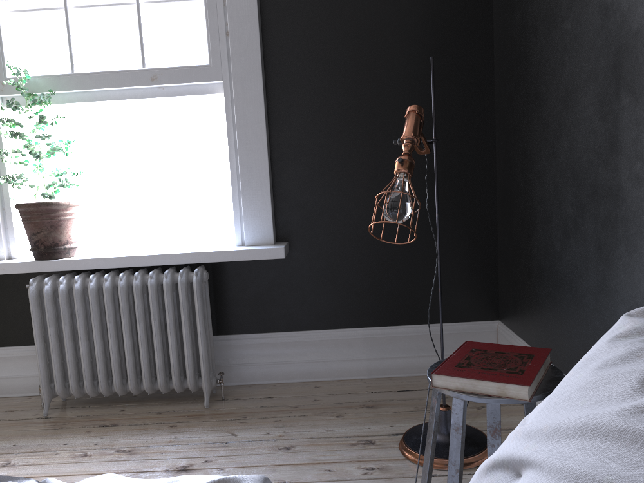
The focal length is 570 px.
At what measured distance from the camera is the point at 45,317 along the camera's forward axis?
11.2 feet

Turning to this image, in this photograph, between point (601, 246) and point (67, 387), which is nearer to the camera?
point (601, 246)

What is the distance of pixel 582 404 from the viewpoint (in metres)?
0.87

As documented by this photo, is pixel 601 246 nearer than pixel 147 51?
Yes

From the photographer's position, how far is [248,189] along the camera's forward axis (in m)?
3.44

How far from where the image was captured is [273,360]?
3677 millimetres

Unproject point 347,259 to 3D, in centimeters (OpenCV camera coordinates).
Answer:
(16, 12, 362)

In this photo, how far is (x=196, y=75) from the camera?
11.2 ft

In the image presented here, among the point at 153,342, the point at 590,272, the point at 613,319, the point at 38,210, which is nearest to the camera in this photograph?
the point at 613,319

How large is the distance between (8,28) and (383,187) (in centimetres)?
244

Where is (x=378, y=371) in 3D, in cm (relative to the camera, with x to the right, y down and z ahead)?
(36, 83, 365)

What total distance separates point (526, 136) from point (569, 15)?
27.9 inches

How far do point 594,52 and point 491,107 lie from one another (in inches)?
51.9

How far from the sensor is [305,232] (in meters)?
3.60

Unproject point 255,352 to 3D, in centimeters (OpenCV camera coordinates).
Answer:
(-43, 72, 367)

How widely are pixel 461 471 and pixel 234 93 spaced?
7.85ft

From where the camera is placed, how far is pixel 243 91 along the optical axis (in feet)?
11.1

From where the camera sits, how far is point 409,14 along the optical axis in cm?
345

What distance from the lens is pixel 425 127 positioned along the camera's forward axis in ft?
11.6

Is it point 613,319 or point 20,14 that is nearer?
point 613,319

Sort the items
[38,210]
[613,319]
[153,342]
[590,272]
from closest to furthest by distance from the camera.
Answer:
[613,319] → [590,272] → [38,210] → [153,342]

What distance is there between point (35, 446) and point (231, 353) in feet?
3.98

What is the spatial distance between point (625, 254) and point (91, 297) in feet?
8.90
